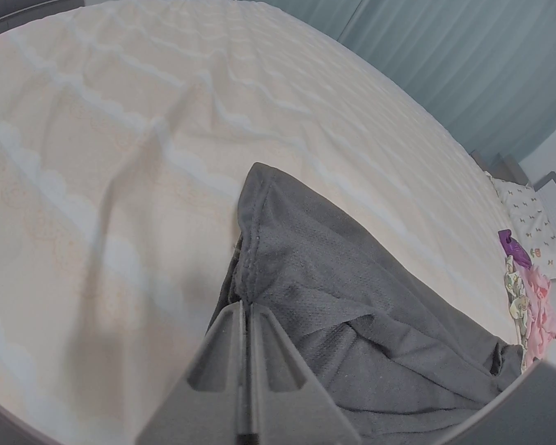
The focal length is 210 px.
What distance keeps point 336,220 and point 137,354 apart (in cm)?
14.6

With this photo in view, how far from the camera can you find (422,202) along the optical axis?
28.1 cm

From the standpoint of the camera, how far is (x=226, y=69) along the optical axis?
8.56 inches

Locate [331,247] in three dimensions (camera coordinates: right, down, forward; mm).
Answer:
(36, 17, 145)

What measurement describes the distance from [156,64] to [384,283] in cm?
30.8

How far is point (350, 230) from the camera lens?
16.1 cm

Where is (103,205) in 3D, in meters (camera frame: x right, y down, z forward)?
(-0.096, -0.008, 0.094)

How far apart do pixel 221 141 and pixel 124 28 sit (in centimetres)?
26.2

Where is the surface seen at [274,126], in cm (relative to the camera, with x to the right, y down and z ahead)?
(-0.2, -9.4, 19.7)

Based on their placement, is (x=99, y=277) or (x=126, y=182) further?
(x=126, y=182)

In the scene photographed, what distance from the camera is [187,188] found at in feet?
0.410

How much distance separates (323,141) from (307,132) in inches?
0.85

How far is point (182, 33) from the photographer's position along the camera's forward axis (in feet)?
0.766

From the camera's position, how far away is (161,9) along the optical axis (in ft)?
0.786

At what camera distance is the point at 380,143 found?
12.13 inches

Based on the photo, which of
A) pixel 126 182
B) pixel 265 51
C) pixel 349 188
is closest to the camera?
pixel 126 182

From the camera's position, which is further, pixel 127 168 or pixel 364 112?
pixel 364 112

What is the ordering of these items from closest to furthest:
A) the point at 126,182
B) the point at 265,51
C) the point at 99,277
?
the point at 99,277, the point at 126,182, the point at 265,51

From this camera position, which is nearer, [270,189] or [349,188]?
[270,189]

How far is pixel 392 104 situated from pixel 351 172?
0.481m

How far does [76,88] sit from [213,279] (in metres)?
0.202

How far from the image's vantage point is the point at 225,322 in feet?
0.248

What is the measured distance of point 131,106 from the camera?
13.2cm
